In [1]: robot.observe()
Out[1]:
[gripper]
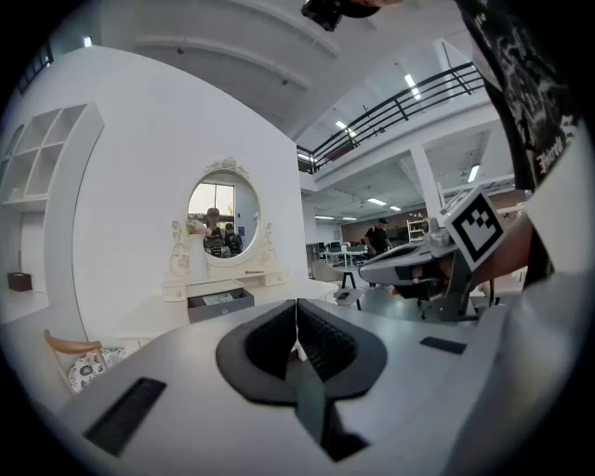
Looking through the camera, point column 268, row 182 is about 101 cm away.
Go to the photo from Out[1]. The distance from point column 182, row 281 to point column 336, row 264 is 467 cm.
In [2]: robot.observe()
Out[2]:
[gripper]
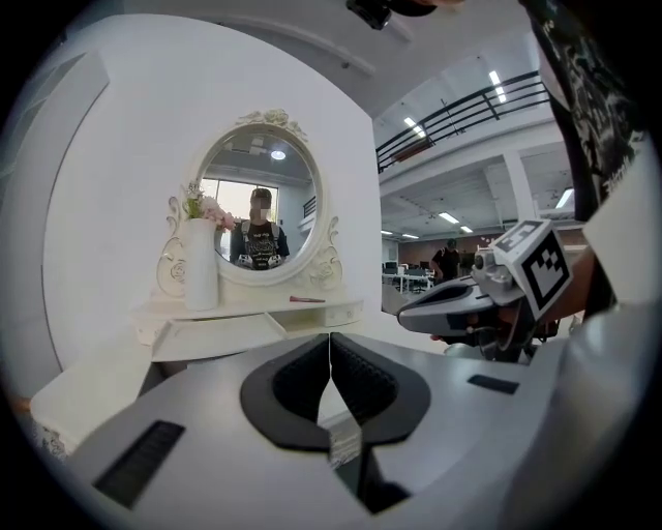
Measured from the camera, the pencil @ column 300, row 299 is 50 cm away.
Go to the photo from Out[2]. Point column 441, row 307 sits 14 cm from the camera.
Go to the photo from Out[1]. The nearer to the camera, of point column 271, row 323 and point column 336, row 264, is point column 271, row 323.
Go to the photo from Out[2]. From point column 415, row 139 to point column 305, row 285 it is 376 cm.
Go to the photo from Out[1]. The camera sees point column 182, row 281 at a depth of 57 cm.
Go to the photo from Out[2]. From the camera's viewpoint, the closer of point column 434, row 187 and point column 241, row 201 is point column 241, row 201.
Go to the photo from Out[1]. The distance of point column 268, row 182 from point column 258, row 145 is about 34 cm.
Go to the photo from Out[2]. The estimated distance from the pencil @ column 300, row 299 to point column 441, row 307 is 43 cm.
